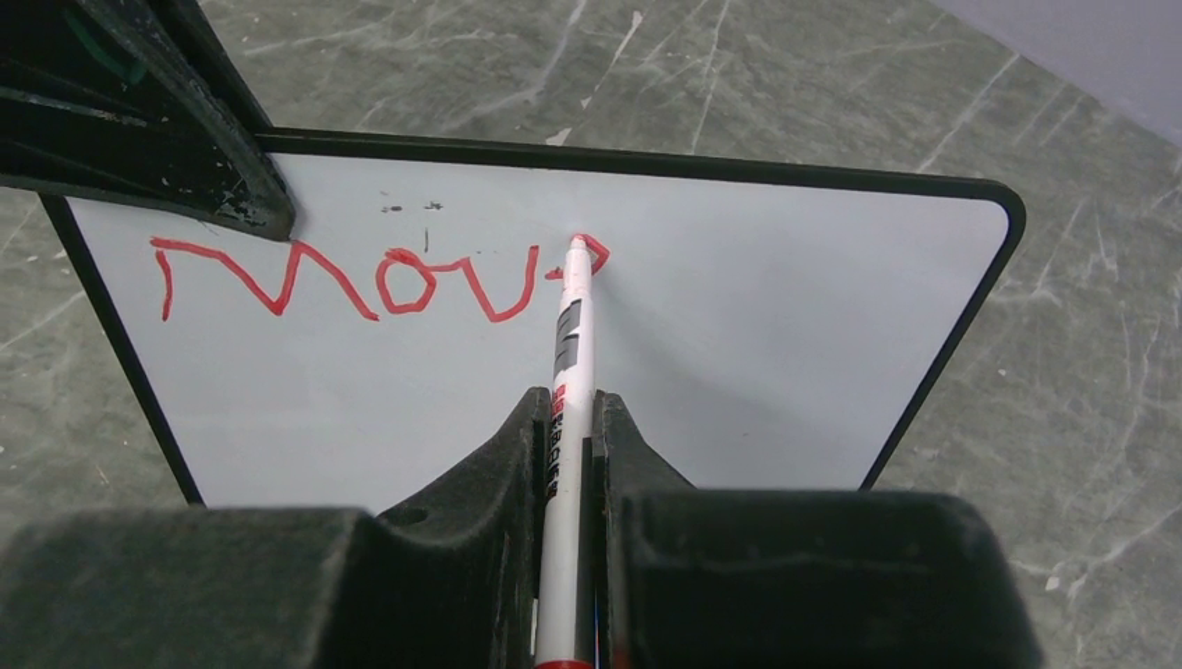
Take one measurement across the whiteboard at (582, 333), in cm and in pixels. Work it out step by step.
Real size ~ 28.9 cm
Opposite edges: (115, 317), (951, 346)
Apparent size = sqrt((951 - 115)**2 + (346 - 317)**2) = 837 px
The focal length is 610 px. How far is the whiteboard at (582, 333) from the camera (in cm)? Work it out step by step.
Distance = focal length * real size / apparent size = 610 * 28.9 / 837 = 21.1 cm
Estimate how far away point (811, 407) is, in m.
0.245
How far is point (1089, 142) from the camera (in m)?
0.477
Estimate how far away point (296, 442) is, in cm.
23.1
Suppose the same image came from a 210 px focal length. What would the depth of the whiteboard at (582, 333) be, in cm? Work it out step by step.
Distance = focal length * real size / apparent size = 210 * 28.9 / 837 = 7.3 cm
